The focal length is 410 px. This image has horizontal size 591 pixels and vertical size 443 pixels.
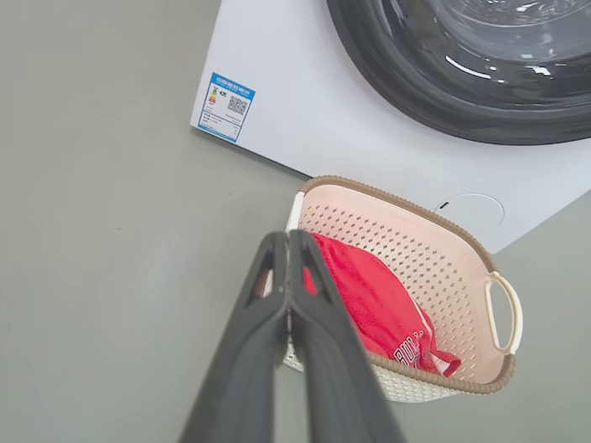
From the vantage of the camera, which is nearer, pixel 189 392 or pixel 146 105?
pixel 189 392

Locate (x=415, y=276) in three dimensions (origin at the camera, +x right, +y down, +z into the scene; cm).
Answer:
(18.6, 8.6, 64.0)

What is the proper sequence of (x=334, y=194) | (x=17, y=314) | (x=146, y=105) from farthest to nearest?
(x=146, y=105) > (x=334, y=194) > (x=17, y=314)

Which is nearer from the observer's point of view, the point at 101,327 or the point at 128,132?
the point at 101,327

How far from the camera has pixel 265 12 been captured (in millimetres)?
528

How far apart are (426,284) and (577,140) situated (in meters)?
0.29

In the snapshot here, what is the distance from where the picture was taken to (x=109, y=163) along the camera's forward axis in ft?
2.04

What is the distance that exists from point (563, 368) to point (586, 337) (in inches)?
4.83

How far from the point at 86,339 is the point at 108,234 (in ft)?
0.48

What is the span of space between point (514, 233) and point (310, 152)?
0.40 meters

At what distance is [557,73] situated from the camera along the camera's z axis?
0.50 metres

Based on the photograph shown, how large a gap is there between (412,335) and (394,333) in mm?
26

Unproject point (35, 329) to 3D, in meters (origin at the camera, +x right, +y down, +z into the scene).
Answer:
(-0.288, 0.120, 0.450)

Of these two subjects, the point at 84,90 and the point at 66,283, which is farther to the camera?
the point at 84,90

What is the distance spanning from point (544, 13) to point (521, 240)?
550 millimetres

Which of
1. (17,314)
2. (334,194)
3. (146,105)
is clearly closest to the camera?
(17,314)

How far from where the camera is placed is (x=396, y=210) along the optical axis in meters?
0.59

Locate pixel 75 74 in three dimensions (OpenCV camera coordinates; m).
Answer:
(-0.383, -0.258, 0.704)

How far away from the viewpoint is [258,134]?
0.69 metres

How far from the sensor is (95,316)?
483 millimetres

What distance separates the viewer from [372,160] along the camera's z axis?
678 mm

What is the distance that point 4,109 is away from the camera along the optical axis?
608mm

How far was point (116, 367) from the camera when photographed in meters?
0.46
